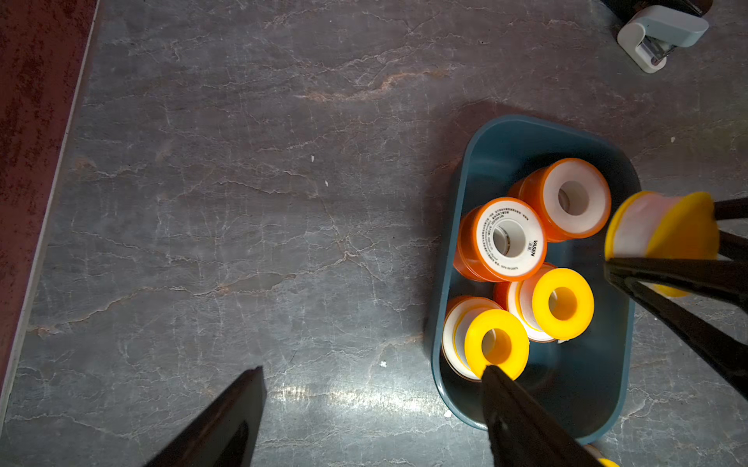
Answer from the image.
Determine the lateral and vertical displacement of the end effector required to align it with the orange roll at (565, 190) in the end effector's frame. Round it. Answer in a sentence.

It needs 0.19 m to the right and 0.01 m up.

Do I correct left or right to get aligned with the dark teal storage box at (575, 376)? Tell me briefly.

Right, as far as I can tell.

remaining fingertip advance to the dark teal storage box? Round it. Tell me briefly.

Looks like 0.10 m.

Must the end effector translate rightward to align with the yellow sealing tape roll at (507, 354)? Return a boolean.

true

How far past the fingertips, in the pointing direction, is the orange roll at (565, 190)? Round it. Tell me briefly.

Approximately 0.18 m.

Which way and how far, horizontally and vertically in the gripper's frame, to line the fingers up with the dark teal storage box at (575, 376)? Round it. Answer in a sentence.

The in-plane displacement from the gripper axis to the dark teal storage box at (575, 376) amounts to 0.19 m to the right and 0.14 m down.

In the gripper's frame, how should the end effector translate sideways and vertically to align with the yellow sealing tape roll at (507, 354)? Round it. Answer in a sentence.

Aligning the claw with the yellow sealing tape roll at (507, 354) in the end effector's frame takes 0.12 m to the right and 0.10 m down.

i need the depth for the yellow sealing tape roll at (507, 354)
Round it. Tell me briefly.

0.23 m or so.

